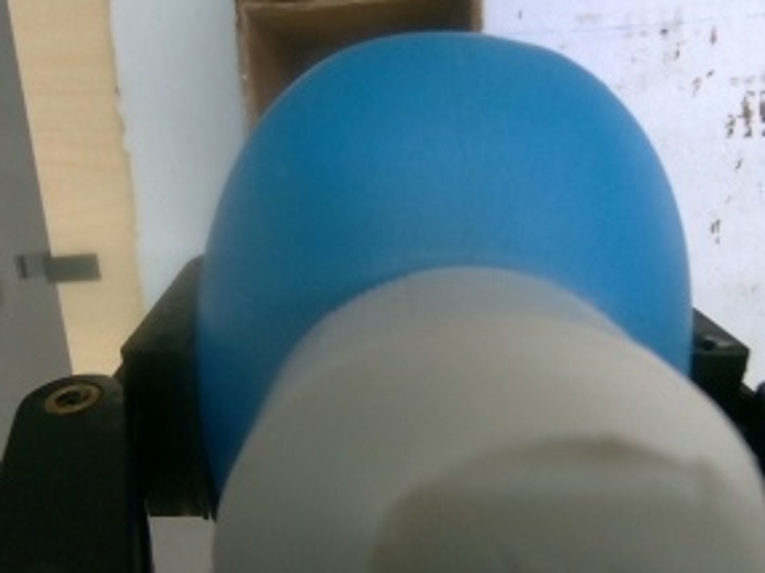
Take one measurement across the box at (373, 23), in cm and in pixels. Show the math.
Actual size ≈ 9.9 cm
Endpoints: (238, 36), (480, 13)
Size in pixels = √((480 − 238)² + (36 − 13)²) = 243 px
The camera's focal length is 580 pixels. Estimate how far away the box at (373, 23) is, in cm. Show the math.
Distance from the camera = focal length × actual size / size in pixels = 580 × 9.9 / 243 = 23.6 cm
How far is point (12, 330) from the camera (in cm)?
121.3
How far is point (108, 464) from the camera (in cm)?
7.3
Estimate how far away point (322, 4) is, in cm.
23.4
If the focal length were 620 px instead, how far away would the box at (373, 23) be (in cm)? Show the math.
Distance from the camera = focal length × actual size / size in pixels = 620 × 9.9 / 243 = 25.3 cm
